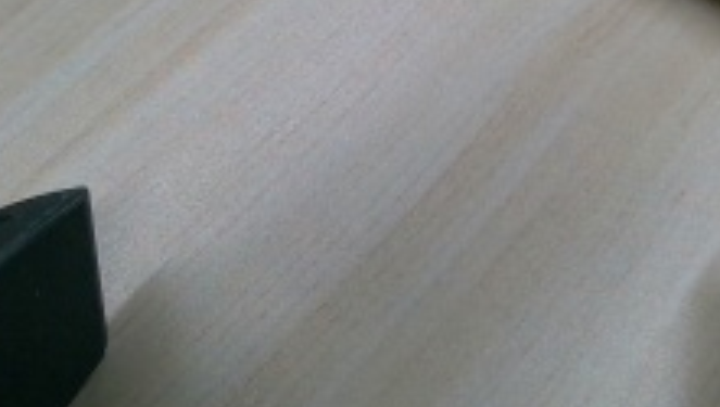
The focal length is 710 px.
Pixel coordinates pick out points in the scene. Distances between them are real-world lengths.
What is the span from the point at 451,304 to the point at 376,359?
0.013 meters

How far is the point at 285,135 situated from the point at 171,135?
18mm

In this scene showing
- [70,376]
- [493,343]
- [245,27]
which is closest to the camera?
[70,376]

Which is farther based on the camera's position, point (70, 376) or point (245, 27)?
point (245, 27)

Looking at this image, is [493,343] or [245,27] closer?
[493,343]

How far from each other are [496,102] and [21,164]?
0.250ft

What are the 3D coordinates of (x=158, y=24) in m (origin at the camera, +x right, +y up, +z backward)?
(-0.035, 0.031, -0.122)

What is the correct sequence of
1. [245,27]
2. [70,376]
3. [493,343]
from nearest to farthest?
1. [70,376]
2. [493,343]
3. [245,27]

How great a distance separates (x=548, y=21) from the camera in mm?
120

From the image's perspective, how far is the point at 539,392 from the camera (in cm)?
9.6

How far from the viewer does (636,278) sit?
102 mm

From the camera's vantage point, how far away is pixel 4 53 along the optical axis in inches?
4.75

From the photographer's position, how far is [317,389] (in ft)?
0.320

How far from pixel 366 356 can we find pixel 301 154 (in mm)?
33

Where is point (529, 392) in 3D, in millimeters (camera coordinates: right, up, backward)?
(23, -25, -96)

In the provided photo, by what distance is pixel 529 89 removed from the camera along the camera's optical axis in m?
0.115

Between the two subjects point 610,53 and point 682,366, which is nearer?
point 682,366

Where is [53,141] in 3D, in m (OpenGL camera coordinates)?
(-0.049, 0.010, -0.114)

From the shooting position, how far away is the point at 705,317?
0.099 meters

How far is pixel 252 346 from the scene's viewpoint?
10.0 centimetres

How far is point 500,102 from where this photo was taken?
114mm

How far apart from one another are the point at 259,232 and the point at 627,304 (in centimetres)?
5.4

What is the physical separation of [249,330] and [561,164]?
0.175 ft
